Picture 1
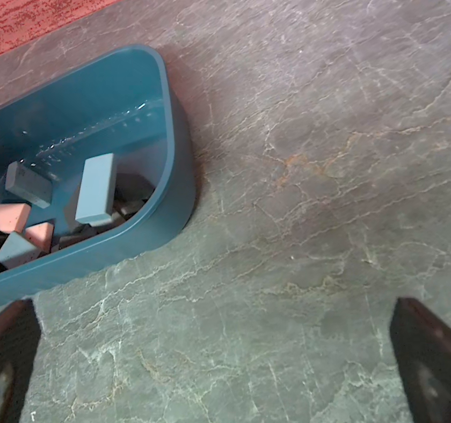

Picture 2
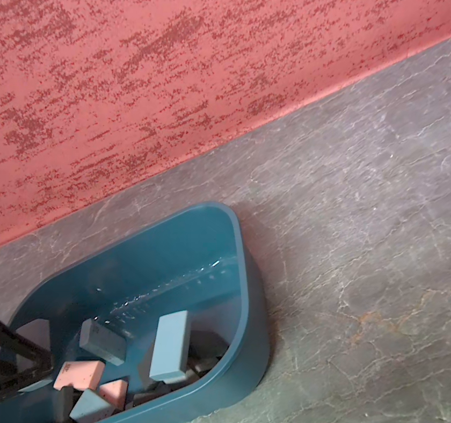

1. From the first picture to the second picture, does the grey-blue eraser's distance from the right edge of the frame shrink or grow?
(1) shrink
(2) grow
(1)
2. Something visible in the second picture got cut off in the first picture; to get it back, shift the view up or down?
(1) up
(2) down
(1)
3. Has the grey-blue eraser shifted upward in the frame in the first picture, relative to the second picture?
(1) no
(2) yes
(2)
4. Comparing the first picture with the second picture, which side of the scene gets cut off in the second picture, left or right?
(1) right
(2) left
(1)
